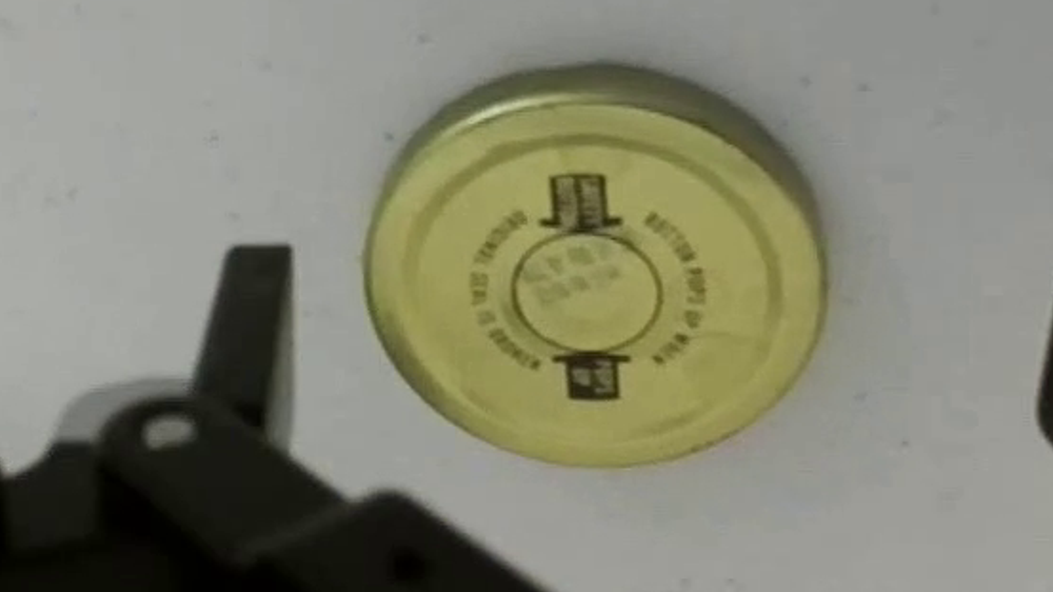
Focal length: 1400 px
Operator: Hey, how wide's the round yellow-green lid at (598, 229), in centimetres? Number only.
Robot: 6.5
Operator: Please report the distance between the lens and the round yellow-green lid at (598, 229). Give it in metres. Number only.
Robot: 0.197
